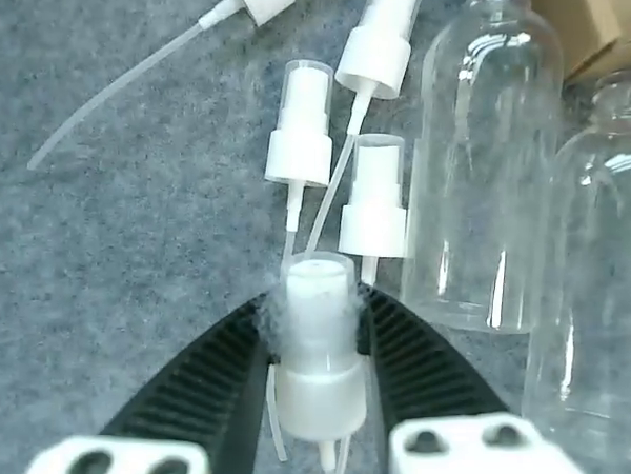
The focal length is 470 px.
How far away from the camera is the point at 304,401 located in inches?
4.77

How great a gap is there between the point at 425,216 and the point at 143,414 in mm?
107

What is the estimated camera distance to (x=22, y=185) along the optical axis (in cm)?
19.9

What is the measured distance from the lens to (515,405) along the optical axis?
0.173 m

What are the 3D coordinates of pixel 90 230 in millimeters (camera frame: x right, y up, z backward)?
(-92, 3, -195)

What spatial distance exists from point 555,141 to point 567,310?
0.058 m

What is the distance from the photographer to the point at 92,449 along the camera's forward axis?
76mm

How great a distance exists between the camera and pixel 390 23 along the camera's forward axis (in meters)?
0.157

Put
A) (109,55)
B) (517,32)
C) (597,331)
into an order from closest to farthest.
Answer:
1. (517,32)
2. (597,331)
3. (109,55)

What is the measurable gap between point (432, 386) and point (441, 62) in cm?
10.1

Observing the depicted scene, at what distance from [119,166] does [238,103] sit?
55 mm

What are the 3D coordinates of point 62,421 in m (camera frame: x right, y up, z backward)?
(-0.106, -0.077, -0.200)

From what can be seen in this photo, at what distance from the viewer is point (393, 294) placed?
17.8 centimetres

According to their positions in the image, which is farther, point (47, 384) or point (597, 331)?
point (47, 384)

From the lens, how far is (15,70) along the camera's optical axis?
19.6cm

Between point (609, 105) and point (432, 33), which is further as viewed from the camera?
point (432, 33)

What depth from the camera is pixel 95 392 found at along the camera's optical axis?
19.7 cm

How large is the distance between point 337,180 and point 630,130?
9.3 cm

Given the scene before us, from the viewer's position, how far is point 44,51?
0.194 m

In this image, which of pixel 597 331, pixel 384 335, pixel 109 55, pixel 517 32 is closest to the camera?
pixel 384 335

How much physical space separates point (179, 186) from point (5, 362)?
0.108 meters

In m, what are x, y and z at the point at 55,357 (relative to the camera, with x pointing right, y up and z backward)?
(-0.109, -0.050, -0.200)
